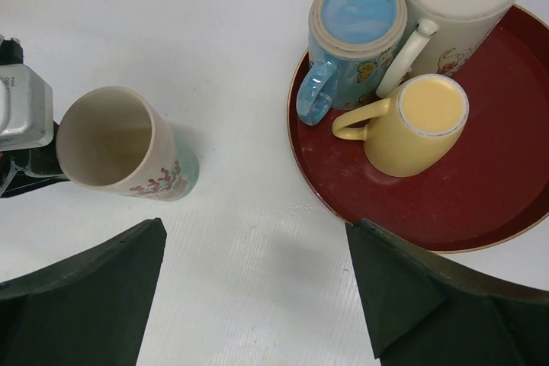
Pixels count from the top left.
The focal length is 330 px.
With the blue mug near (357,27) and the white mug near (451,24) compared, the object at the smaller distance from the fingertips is the blue mug.
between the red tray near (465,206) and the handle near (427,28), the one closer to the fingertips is the handle.
